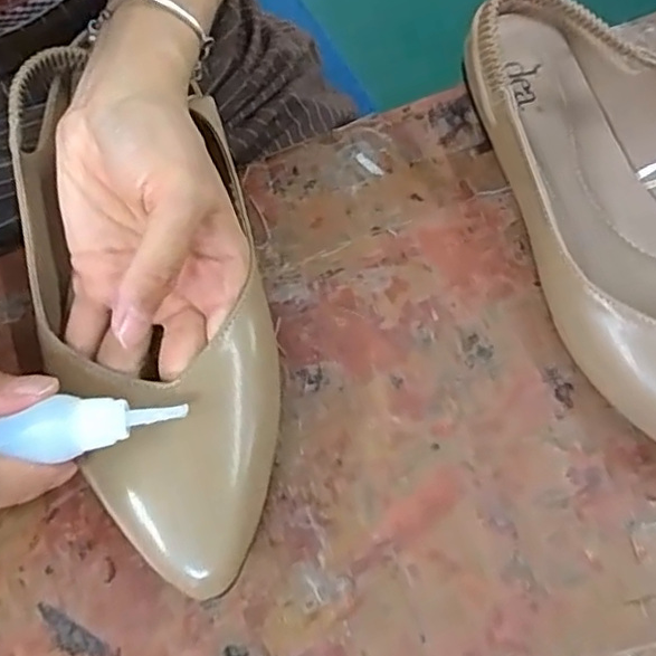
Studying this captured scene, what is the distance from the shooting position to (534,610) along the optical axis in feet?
0.845

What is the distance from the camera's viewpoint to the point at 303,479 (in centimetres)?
27.6

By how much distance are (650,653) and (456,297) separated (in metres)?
0.142

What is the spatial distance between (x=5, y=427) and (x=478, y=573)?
0.170 metres

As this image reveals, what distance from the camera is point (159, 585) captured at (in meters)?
0.264

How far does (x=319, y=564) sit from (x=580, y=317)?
0.444 feet

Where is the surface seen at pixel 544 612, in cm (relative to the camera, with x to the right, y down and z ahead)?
(7.6, 9.6, 25.7)

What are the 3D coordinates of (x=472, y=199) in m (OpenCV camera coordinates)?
(0.067, -0.062, 0.314)

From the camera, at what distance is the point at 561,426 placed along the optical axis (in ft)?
0.917

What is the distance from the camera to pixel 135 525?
0.818ft

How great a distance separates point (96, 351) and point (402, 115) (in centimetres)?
18.4

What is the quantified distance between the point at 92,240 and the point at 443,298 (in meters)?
0.148

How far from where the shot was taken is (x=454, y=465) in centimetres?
27.5

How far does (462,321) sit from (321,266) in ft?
0.217

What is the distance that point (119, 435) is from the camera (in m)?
0.229

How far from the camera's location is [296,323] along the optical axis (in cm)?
29.6

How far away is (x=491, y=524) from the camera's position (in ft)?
0.878

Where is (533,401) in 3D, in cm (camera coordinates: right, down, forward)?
(8.3, 2.7, 28.4)
